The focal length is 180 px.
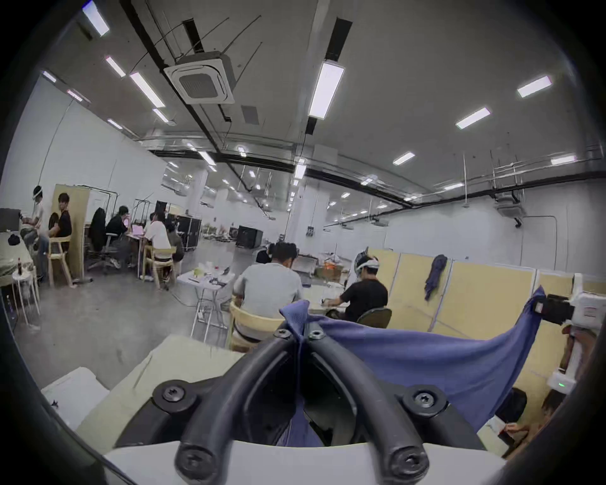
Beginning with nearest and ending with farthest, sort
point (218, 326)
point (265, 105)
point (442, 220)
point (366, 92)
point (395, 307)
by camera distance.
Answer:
point (218, 326) → point (395, 307) → point (366, 92) → point (265, 105) → point (442, 220)

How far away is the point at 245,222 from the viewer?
24.708 feet

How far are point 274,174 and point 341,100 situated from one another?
4.233 meters

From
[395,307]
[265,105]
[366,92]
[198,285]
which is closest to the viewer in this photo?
[198,285]

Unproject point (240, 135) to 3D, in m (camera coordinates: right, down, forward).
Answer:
(-2.577, -4.447, 6.291)

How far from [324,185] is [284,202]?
1964 millimetres

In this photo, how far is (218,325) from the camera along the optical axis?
193.5cm

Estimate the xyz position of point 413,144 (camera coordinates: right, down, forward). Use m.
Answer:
(3.655, -3.286, 4.646)

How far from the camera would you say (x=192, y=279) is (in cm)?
142.8

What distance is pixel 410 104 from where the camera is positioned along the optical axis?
10.090 feet

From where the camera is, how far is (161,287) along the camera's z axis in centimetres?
241.4

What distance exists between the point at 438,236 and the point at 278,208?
6785mm

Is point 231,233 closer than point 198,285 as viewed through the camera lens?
No

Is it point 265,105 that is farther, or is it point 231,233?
point 231,233

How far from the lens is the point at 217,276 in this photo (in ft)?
5.431

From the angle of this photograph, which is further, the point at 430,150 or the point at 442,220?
the point at 442,220

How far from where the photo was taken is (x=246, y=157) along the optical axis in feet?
19.006

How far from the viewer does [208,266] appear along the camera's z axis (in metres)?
1.776

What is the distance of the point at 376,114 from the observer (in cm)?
398.2

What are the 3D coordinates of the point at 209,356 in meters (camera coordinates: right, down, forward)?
(-0.553, 0.673, 0.830)

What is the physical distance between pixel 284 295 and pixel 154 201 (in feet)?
20.863

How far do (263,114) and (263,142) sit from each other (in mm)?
1112

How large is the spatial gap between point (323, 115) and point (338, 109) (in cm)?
262.4
